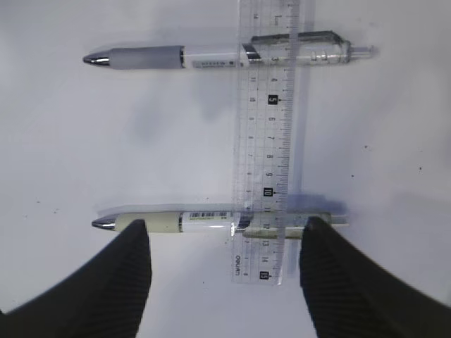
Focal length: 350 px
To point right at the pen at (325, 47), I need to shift 2 inches right and 2 inches up.
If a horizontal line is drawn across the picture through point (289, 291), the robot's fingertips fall above it.
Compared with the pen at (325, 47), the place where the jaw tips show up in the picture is lower.
